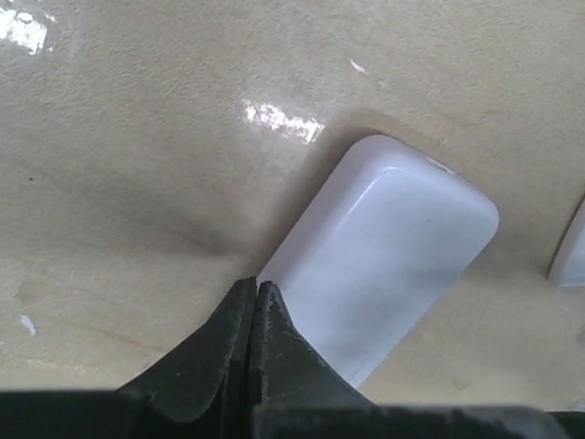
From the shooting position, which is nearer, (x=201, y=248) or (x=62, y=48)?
(x=62, y=48)

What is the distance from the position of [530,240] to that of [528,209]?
1.5 centimetres

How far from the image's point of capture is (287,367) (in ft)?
0.284

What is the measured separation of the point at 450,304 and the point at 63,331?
0.136m

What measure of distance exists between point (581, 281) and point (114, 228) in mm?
175

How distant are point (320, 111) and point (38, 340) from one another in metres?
0.112

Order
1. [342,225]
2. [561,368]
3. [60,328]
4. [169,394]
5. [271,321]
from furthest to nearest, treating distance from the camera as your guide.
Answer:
[561,368], [60,328], [342,225], [271,321], [169,394]

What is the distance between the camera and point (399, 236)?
0.480 ft

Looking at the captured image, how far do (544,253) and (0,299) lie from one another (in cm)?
18.4

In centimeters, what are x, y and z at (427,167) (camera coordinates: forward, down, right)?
(14.0, -1.4, 3.6)

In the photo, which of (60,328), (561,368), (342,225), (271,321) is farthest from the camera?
(561,368)

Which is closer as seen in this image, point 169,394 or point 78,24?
point 169,394

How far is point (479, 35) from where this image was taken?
0.140 meters

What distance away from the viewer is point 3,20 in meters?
0.112

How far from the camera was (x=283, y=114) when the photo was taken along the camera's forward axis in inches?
5.49

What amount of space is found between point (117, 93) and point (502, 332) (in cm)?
17.4

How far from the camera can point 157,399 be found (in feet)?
0.231

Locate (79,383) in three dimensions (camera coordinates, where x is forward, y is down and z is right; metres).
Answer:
(0.176, 0.055, -0.072)

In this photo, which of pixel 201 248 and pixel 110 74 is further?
pixel 201 248

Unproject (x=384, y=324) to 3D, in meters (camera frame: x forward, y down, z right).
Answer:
(0.166, 0.033, 0.029)

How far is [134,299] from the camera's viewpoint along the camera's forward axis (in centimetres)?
16.2

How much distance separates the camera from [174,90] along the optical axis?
5.08 inches

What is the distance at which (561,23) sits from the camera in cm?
14.3
